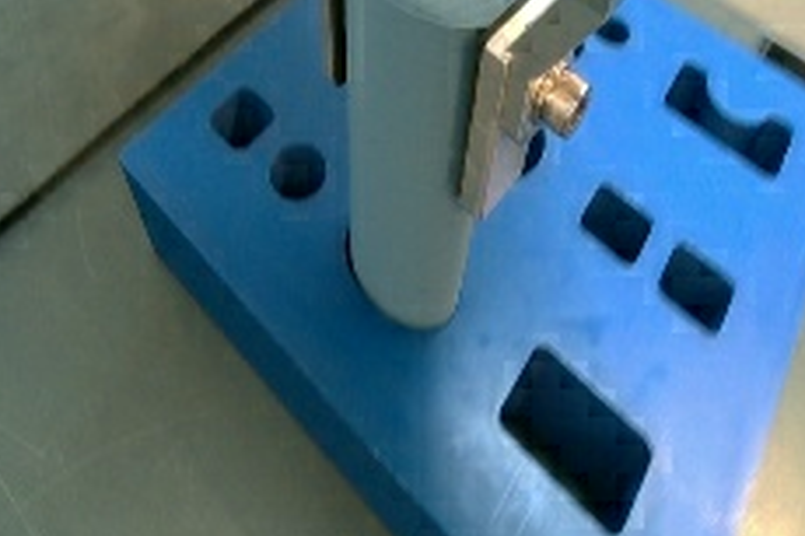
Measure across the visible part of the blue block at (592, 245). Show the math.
Physical size ≈ 24.4 cm
Endpoints: (336, 465), (789, 78)
Apparent size = √((789 − 336)² + (465 − 78)²) = 596 px
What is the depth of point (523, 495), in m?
0.164
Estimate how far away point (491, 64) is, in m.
0.112
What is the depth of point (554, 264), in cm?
20.2
